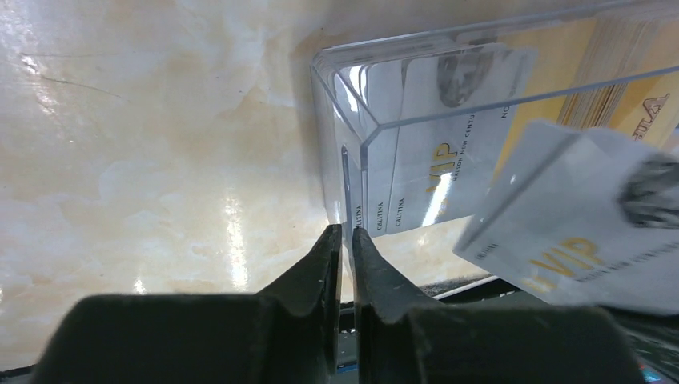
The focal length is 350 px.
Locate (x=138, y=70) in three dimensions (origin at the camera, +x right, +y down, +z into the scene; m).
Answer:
(-0.070, -0.041, 0.116)

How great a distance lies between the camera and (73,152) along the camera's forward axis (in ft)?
0.41

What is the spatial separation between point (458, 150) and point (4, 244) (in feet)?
0.63

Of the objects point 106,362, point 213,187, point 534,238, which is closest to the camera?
point 106,362

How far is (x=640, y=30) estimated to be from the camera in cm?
15.0

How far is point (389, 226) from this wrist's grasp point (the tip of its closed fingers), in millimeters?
27

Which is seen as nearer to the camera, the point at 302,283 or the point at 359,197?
the point at 302,283

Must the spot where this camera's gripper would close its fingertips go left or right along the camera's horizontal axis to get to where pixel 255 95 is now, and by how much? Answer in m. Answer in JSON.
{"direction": "left", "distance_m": 0.035}

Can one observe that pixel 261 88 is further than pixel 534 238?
Yes

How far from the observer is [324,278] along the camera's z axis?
9.1 cm

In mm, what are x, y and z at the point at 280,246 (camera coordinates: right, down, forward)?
(-36, 30, 193)

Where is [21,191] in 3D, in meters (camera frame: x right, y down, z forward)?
(-0.123, 0.000, 0.130)

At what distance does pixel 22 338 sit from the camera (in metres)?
0.18

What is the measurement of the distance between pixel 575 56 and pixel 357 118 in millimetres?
120

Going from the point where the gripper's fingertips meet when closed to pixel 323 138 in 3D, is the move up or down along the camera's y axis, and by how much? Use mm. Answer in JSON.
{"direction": "up", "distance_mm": 43}

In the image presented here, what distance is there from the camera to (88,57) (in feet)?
0.36

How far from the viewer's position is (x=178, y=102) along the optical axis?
127 mm

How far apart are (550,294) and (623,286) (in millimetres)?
25

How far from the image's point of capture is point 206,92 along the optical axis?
128 mm

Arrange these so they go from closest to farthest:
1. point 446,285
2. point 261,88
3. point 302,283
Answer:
point 302,283 < point 261,88 < point 446,285

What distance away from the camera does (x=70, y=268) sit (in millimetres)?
159

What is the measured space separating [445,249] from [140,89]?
8.09 inches

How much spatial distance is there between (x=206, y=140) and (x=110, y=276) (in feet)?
0.30

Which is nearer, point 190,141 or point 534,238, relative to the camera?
point 534,238

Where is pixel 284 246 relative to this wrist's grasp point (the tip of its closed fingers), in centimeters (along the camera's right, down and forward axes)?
(-3.4, 1.1, 4.5)

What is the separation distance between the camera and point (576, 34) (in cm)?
15.9

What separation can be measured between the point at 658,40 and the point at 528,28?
0.196 ft
